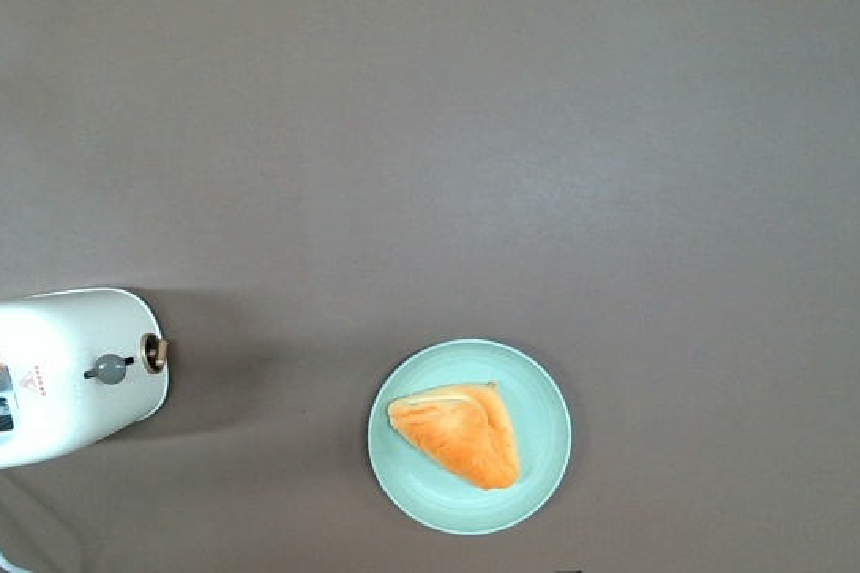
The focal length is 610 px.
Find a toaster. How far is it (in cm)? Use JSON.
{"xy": [73, 370], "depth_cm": 46.1}
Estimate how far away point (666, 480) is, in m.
0.620
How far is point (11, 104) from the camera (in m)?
0.580
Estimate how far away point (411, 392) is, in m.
0.602
